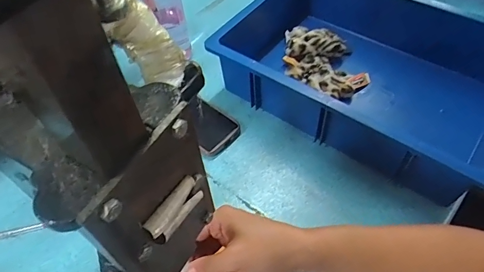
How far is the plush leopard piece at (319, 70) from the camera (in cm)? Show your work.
Endpoints: (284, 38), (370, 81)
Actual size ~ 17.5 cm
Size in pixels = sqrt((370 - 284)**2 + (81 - 38)**2) = 96 px
Focal length ~ 370 px
Distance from the camera = focal length * actual size / size in pixels = 370 * 17.5 / 96 = 67.4 cm
